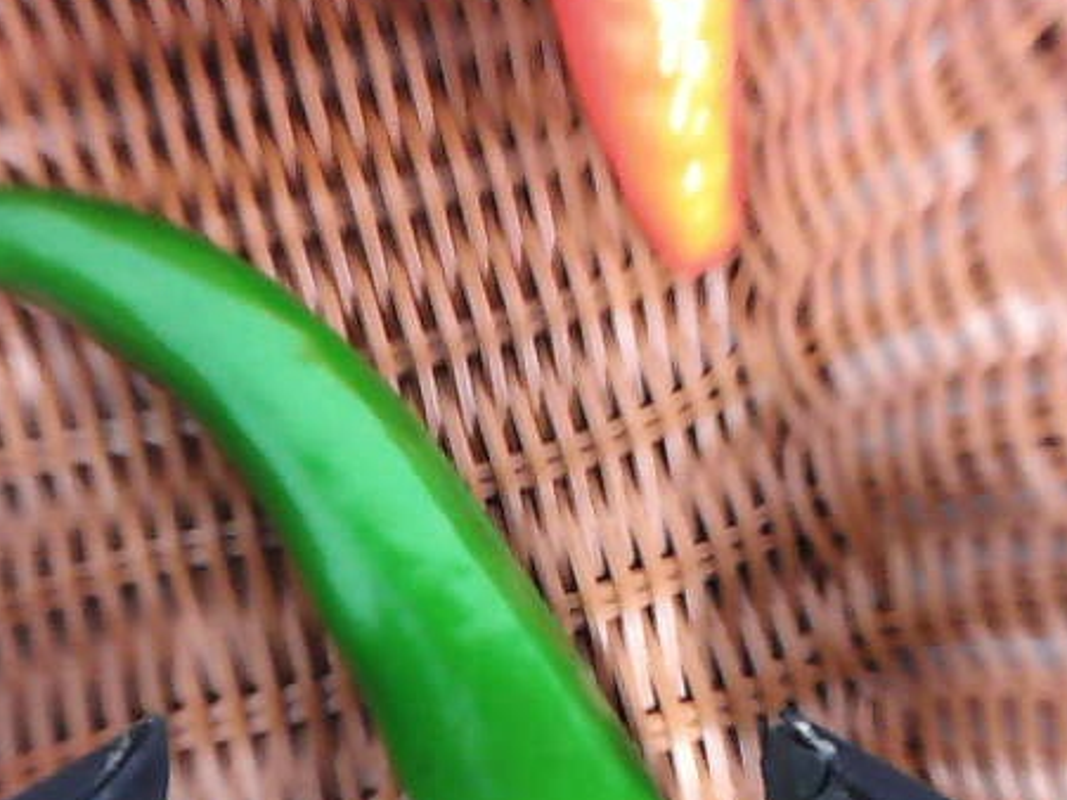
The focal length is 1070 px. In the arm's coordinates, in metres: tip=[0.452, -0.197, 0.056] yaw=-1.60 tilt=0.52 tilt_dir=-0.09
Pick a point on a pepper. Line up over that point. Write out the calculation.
Pepper: at (382, 569)
Going straight down, the gripper lands at: (471, 751)
Error right in the picture ≈ -0.011 m
Error up in the picture ≈ 0.022 m
Picture right, in the arm's axes = (cos(yaw), sin(yaw)) = (cos(-1.60), sin(-1.60)) = (-0.029, -1.000)
Picture up, in the arm's axes = (-sin(yaw), cos(yaw)) = (1.000, -0.029)
Move = error right × picture right + error up × picture up = -0.011 × (-0.029, -1.000) + 0.022 × (1.000, -0.029) = (0.022, 0.010) m
Goal = tip + move = (0.452, -0.197) + (0.022, 0.010) = (0.474, -0.187) m
Distance to move = √(0.022² + 0.010²) = 0.024 m
Already lined up (within 0.02 m)? 0.024 ≥ 0.02, so no
